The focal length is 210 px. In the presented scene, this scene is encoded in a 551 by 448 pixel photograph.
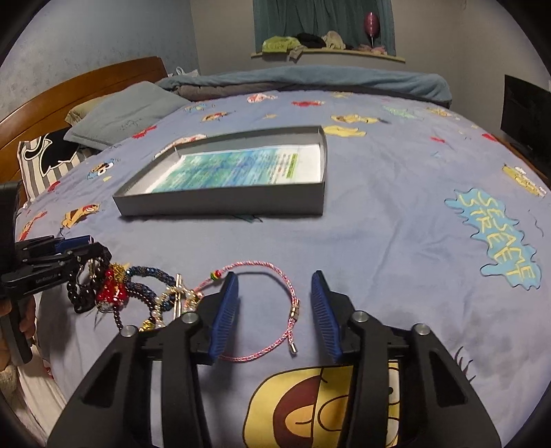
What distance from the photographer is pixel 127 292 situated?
15.8 centimetres

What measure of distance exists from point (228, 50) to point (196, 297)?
8.462 feet

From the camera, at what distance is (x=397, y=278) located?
0.426 ft

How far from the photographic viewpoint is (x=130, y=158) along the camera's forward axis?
478 mm

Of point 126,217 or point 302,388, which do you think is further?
point 126,217

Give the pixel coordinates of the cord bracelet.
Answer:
[275,302]

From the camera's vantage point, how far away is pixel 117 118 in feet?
2.279

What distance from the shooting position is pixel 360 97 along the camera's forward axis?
0.758 m

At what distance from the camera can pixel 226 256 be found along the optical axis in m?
0.174

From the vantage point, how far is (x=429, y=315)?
0.102 m

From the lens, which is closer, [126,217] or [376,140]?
[126,217]

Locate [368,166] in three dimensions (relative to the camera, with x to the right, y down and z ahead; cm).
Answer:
(13.2, -8.2, 26.4)

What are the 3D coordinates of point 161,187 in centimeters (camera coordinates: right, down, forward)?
(-18.2, -6.3, 31.1)

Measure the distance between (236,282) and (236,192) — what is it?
0.105 metres

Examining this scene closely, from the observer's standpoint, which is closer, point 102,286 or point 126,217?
point 102,286

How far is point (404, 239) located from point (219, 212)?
18.3 centimetres

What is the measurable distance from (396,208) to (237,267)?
165mm

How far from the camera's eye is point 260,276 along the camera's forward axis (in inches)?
5.99
